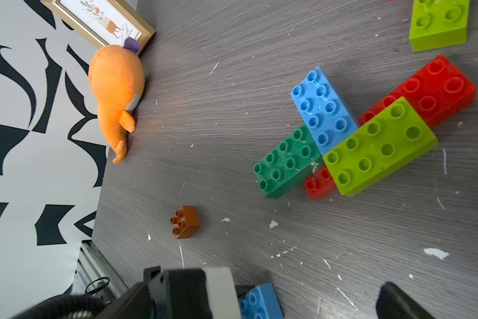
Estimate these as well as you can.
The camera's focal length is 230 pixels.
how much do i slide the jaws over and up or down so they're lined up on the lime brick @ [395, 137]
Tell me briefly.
Needs 3.1 in to the right and 1.3 in up to point at the lime brick @ [395, 137].
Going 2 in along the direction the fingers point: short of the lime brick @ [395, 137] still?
Yes.
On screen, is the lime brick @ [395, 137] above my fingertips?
Yes.
